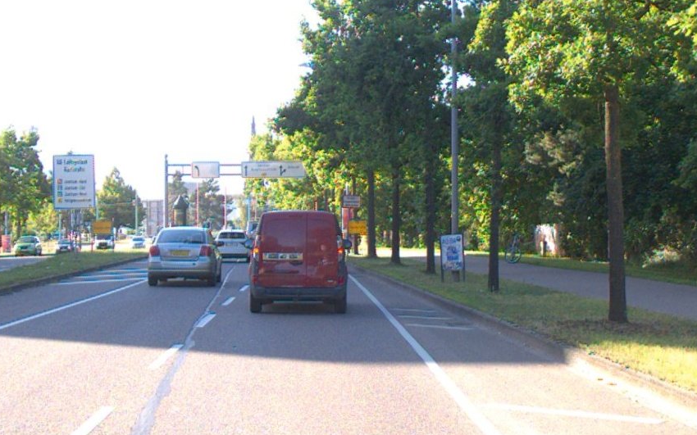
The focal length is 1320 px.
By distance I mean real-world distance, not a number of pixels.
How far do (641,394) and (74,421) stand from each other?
5.30 metres

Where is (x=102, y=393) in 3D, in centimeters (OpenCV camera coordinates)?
(-226, 154, 1214)

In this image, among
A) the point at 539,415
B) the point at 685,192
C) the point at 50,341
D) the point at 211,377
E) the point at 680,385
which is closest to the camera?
the point at 539,415

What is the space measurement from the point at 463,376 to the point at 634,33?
5.54 metres

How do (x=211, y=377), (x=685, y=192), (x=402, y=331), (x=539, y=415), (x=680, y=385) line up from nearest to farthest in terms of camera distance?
(x=539, y=415), (x=680, y=385), (x=211, y=377), (x=402, y=331), (x=685, y=192)

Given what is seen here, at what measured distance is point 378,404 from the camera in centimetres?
1165

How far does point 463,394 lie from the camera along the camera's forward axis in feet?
40.4

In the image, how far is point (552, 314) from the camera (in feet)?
69.6

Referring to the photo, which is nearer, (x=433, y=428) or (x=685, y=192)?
(x=433, y=428)

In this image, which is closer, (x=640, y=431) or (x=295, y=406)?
(x=640, y=431)

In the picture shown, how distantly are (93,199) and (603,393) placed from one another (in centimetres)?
4040

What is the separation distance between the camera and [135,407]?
11163 millimetres

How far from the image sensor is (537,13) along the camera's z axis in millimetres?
18811

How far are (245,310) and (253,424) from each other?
1440cm

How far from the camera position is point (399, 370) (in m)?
14.5

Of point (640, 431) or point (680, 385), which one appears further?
point (680, 385)

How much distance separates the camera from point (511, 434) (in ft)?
32.9

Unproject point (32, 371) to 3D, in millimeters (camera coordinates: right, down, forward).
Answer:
(-3319, 1542, 13889)

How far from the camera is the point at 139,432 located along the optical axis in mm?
9930

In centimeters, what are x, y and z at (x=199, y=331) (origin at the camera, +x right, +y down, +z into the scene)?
(-217, 159, 1932)

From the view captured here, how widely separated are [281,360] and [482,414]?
15.6 ft

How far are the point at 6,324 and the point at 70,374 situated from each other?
23.0ft

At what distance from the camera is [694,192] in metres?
35.3
